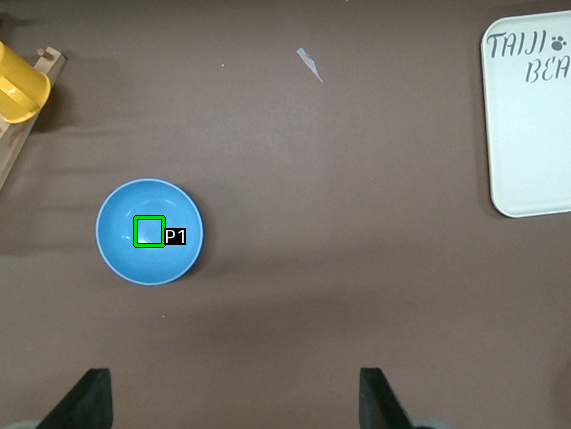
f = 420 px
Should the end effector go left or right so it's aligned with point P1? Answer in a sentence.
To bring the tool in line with point P1, nudge it left.
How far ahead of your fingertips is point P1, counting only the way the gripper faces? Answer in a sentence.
To be level with point P1, the gripper must still advance 40.0 cm.
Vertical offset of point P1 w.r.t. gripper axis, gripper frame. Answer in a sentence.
For the arm to point straight at point P1, its up/down shift in the gripper's own frame is 1.0 cm up.
